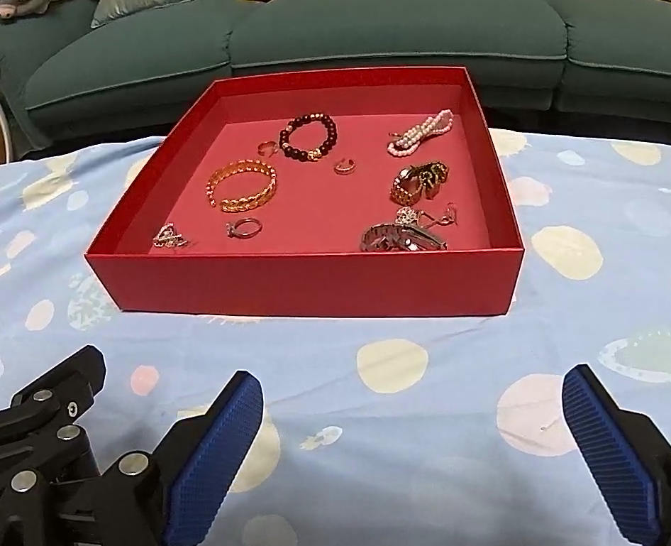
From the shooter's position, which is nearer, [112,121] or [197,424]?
[197,424]

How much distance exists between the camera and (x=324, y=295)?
0.223 m

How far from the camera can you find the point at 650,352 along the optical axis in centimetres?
18.6

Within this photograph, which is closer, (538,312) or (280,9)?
(538,312)

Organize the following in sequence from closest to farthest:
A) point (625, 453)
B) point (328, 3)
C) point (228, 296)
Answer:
point (625, 453)
point (228, 296)
point (328, 3)

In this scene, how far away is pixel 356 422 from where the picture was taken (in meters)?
0.193

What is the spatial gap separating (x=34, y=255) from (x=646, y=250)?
1.558 feet

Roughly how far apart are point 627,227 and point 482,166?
0.369 feet

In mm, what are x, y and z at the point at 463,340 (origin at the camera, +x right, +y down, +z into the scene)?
(65, 35, 215)

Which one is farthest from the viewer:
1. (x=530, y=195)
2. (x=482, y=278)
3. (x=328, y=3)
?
(x=328, y=3)

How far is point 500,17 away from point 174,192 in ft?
2.429

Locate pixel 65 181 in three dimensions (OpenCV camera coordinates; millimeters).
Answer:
(-287, -88, 387)

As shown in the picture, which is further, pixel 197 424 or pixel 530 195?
pixel 530 195

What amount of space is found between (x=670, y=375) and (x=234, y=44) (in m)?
0.935

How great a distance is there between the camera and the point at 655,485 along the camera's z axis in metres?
0.054

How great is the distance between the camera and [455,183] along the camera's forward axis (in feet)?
1.008

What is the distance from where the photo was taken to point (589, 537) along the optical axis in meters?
0.134

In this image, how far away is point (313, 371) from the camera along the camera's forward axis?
0.216 m

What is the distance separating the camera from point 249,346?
232 millimetres

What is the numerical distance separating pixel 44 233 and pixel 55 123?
0.935 m

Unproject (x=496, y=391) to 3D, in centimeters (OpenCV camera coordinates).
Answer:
(7.5, 5.7, 19.2)

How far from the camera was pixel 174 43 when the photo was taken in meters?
0.854

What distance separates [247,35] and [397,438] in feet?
2.898
